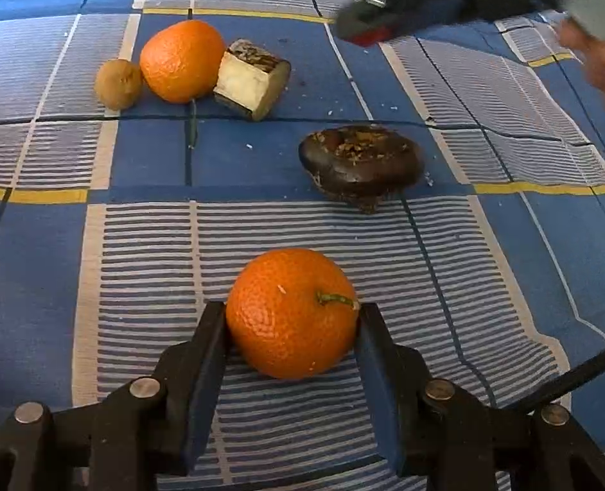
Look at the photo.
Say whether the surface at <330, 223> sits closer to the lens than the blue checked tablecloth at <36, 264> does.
No

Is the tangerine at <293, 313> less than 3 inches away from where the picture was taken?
No

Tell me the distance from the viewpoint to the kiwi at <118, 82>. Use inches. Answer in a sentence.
It's roughly 6.0 inches from the lens.

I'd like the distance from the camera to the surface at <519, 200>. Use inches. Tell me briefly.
Estimated at 7.8 inches.

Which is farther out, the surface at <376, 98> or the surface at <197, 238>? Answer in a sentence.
It's the surface at <376, 98>.

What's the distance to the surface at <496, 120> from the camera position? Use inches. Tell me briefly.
9.3 inches or so.

